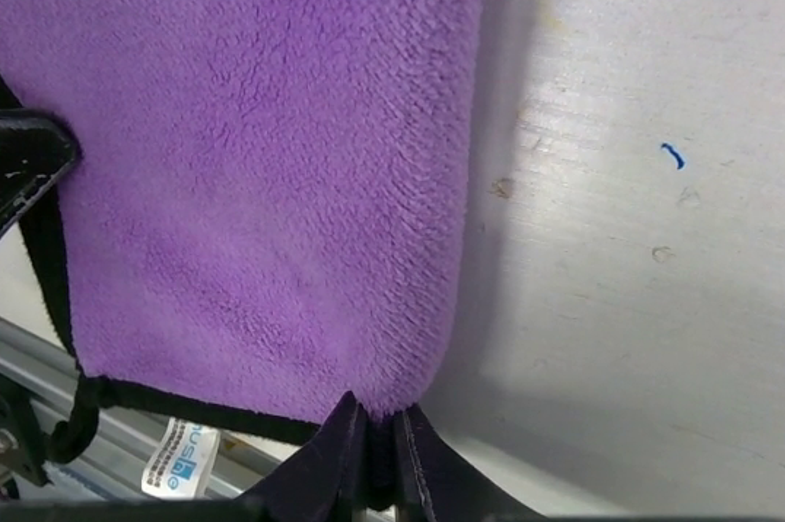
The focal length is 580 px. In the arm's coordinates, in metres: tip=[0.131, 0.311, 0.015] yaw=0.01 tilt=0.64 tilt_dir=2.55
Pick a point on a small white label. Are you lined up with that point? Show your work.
Small white label: at (181, 461)
Spot straight below the gripper: (397, 389)
Gap right in the image ≈ -0.060 m
Gap up in the image ≈ -0.033 m
Image right, in the arm's axes = (cos(yaw), sin(yaw)) = (cos(0.01), sin(0.01)) = (1.000, 0.010)
Image up, in the arm's axes = (-sin(yaw), cos(yaw)) = (-0.010, 1.000)
Move = gap right × image right + gap up × image up = -0.060 × (1.000, 0.010) + (-0.033) × (-0.010, 1.000) = (-0.060, -0.034) m
Goal = tip + move = (0.131, 0.311) + (-0.060, -0.034) = (0.071, 0.277) m
Length of the move = √((-0.060)² + (-0.034)²) = 0.069 m
Lined up (within 0.02 m)? 0.069 ≥ 0.02, so no
